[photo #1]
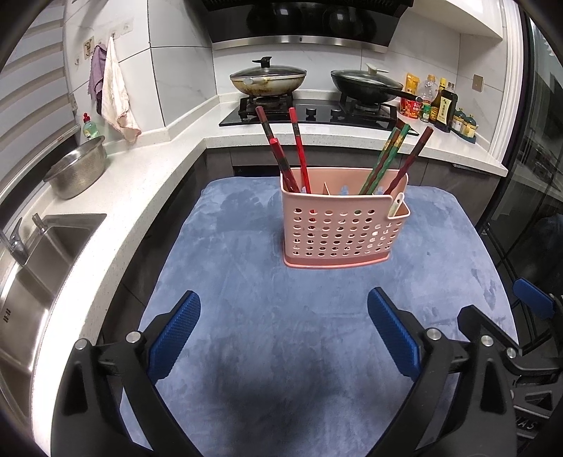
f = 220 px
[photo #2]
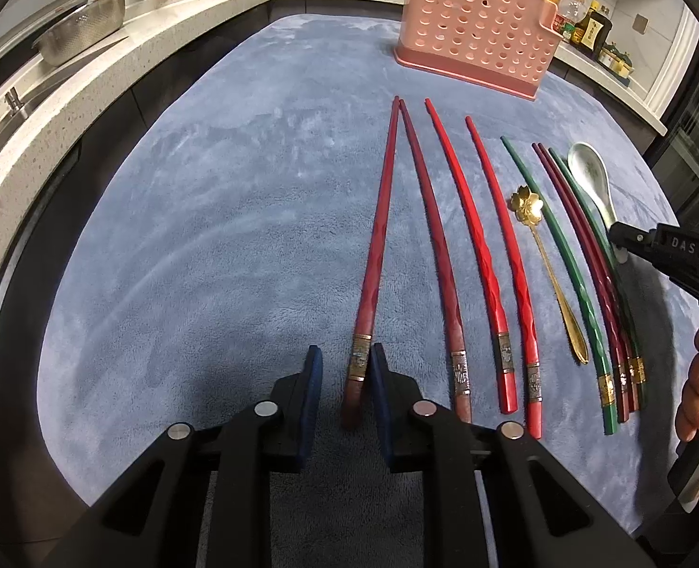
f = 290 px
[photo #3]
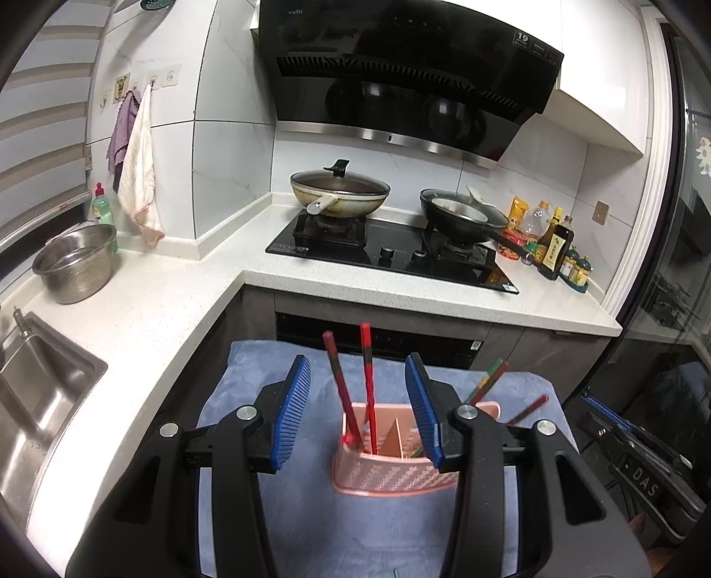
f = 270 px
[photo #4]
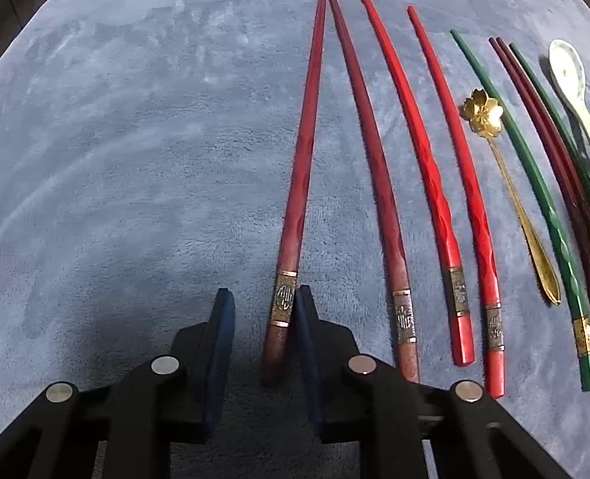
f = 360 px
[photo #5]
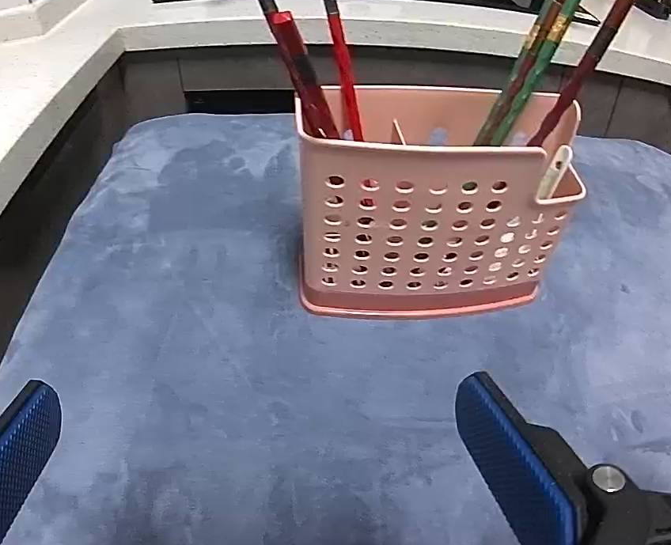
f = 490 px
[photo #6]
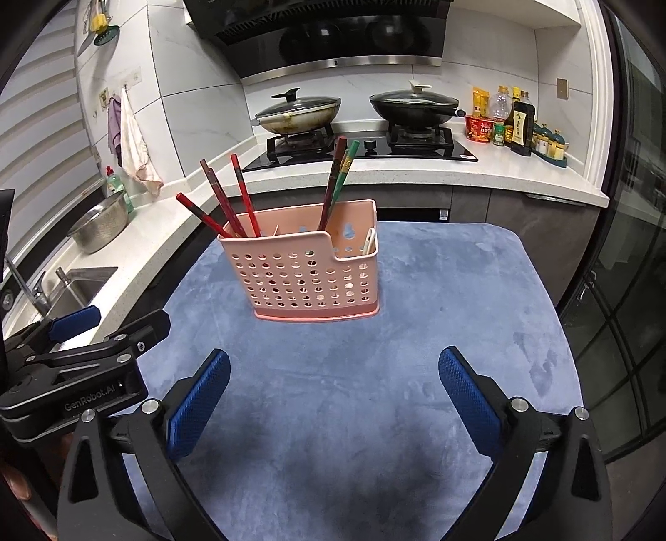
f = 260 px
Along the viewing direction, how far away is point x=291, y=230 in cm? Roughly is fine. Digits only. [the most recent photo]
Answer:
34
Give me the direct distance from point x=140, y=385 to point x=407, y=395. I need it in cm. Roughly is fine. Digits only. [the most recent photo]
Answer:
26
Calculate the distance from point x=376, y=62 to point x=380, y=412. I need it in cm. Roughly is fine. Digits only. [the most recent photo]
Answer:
118
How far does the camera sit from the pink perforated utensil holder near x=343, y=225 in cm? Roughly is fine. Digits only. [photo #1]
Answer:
28
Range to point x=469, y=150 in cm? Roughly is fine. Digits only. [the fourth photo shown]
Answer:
16
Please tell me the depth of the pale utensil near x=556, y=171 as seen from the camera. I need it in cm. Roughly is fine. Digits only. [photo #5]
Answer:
31
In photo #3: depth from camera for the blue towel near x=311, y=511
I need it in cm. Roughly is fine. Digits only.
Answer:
26
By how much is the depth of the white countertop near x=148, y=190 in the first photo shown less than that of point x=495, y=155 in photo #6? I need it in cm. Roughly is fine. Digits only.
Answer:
28
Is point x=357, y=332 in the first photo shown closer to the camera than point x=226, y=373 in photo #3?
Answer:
yes
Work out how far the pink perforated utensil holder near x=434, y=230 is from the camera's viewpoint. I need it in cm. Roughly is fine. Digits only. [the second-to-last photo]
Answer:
29
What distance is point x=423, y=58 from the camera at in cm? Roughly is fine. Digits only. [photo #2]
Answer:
24
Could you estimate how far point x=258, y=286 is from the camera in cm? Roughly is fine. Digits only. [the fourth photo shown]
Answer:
13
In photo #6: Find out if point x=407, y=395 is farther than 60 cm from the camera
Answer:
no
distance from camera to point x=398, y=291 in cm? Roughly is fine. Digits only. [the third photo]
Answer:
66
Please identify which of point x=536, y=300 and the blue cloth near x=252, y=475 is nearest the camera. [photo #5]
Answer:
blue cloth near x=252, y=475
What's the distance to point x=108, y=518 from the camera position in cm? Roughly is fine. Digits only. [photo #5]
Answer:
24
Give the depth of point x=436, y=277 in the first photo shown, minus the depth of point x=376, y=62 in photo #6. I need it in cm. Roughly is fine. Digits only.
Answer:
-47
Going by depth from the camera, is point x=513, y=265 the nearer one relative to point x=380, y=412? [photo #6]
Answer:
no
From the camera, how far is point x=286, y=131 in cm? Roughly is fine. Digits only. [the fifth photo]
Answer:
50
